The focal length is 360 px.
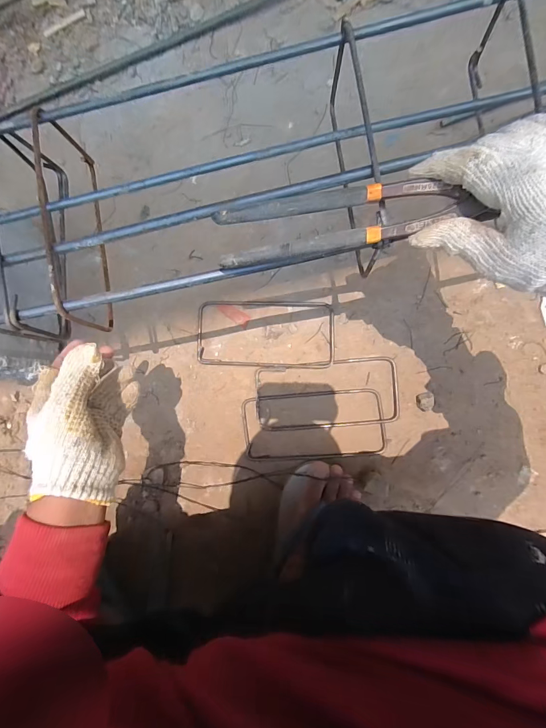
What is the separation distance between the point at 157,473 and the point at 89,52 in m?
0.645

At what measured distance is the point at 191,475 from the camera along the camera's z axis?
0.531 meters

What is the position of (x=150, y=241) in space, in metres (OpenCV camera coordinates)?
(-0.174, -0.173, 0.497)

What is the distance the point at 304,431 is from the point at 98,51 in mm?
647

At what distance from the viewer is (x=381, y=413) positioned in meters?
0.499

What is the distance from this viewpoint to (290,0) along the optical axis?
0.508m

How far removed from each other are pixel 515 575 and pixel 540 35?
66.7 centimetres

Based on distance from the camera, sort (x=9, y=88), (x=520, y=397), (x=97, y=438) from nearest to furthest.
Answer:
1. (x=97, y=438)
2. (x=520, y=397)
3. (x=9, y=88)

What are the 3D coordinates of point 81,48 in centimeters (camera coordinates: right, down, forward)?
(-29.1, -47.7, 52.5)

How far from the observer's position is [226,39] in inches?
20.14

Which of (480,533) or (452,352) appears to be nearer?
(480,533)

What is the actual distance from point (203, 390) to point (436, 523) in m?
0.374

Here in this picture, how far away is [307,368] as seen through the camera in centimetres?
50.9

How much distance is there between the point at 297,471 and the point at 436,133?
1.648ft

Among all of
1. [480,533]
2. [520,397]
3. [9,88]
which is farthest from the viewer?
[9,88]

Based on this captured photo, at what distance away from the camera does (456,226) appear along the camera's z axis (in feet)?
0.843

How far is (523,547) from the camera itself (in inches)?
7.23

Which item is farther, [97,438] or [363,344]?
[363,344]

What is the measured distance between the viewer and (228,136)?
505mm

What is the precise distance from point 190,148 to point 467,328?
46.8 centimetres

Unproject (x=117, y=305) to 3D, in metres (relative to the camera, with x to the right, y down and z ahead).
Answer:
(-0.227, -0.085, 0.511)

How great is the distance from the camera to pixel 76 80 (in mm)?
525

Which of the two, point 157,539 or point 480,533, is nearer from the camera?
point 480,533
